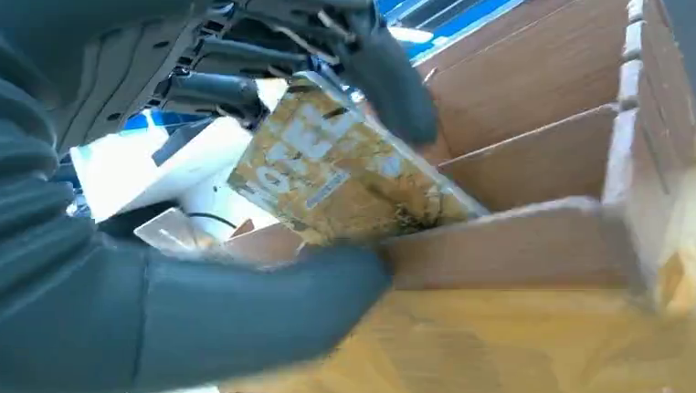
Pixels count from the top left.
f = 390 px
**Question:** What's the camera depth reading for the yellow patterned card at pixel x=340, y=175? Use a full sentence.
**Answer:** Relative to the camera, the yellow patterned card at pixel x=340, y=175 sits at a depth of 8.9 cm.

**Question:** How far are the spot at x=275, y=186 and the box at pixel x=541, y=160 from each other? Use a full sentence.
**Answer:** The distance of the spot at x=275, y=186 from the box at pixel x=541, y=160 is about 6.6 cm.

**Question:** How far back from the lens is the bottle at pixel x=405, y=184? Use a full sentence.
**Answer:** I'd need a view that shows the bottle, and this one doesn't.

